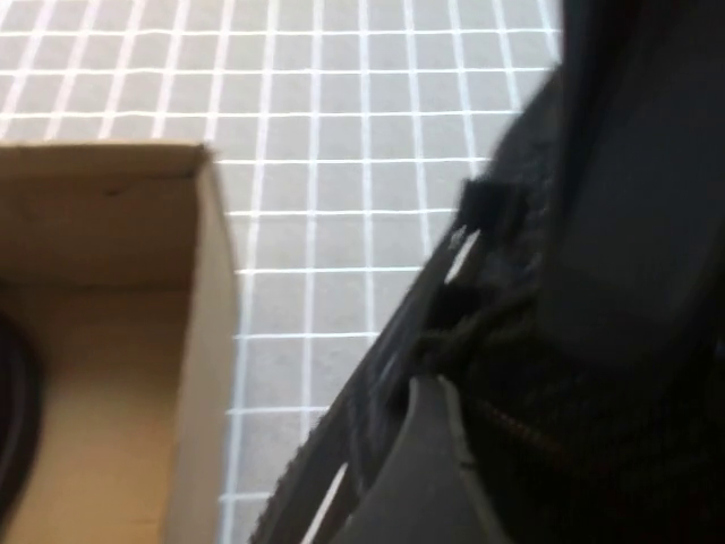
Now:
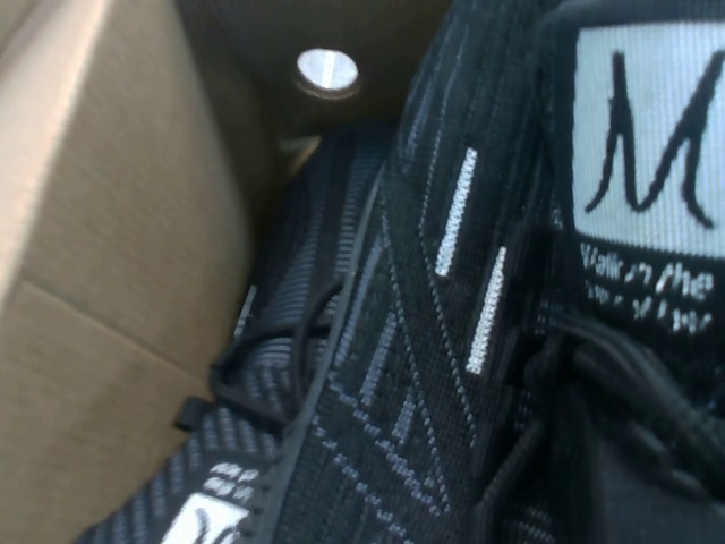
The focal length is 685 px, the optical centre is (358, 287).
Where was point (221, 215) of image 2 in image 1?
out of view
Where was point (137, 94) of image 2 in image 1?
out of view
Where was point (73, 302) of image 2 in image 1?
out of view
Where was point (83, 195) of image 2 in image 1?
out of view
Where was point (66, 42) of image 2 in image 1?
out of view
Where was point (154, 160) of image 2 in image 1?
out of view
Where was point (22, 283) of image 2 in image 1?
out of view
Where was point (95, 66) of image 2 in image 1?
out of view
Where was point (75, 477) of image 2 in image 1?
out of view
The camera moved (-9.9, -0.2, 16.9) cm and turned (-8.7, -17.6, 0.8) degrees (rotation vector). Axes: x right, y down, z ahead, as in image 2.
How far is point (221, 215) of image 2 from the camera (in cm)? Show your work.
Match in image 1: out of view, so can't triangulate
Depth ≈ 28.2 cm
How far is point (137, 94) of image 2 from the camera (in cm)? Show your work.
Match in image 1: out of view, so can't triangulate
Depth ≈ 23.1 cm
